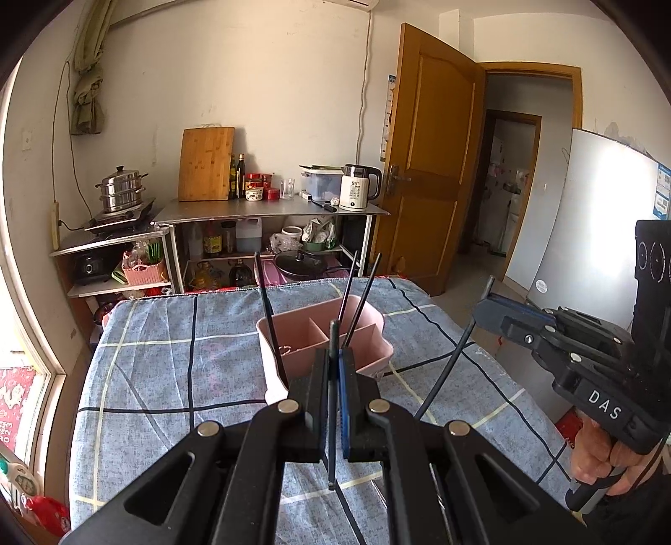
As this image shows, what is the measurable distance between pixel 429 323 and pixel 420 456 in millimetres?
526

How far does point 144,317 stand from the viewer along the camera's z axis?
43.5 cm

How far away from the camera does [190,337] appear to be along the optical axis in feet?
1.39

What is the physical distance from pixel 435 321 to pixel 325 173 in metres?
1.08

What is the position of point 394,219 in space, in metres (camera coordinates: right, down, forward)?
(0.390, -0.426, 1.518)

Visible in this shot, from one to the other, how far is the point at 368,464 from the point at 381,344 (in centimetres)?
16.2

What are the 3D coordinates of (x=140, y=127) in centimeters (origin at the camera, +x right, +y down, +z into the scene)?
(-110.3, -93.0, 95.5)

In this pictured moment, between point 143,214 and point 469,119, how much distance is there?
2048 millimetres

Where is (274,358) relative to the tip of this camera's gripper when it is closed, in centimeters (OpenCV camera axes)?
(-5.6, 3.5, 11.7)

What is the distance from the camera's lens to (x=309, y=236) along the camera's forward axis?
5.107ft

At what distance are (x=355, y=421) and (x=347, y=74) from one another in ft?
6.01

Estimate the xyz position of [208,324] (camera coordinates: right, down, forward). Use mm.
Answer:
(-238, 70, 457)

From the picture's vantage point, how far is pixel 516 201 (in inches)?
119.87

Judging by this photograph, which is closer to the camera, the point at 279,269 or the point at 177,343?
the point at 177,343

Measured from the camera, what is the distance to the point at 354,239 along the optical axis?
5.244 ft

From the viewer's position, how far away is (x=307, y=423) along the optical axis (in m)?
0.07

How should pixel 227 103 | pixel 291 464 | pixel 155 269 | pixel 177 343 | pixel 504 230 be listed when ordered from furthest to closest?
1. pixel 504 230
2. pixel 227 103
3. pixel 155 269
4. pixel 177 343
5. pixel 291 464

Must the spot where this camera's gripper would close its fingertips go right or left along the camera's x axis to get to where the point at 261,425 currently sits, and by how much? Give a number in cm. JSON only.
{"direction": "left", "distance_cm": 2.1}

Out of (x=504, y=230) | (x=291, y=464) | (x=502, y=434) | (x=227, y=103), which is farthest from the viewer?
(x=504, y=230)

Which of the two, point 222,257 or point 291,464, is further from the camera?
point 222,257

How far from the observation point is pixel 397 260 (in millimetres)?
1702

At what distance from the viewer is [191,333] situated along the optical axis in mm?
434

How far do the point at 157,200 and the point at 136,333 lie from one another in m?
1.22

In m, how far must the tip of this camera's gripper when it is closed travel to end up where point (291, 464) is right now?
0.23

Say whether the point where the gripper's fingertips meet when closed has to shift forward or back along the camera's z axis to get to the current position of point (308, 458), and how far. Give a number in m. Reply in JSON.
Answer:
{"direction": "back", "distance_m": 0.064}

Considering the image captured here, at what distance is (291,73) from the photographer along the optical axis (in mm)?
1134

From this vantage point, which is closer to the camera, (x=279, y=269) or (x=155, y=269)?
(x=155, y=269)
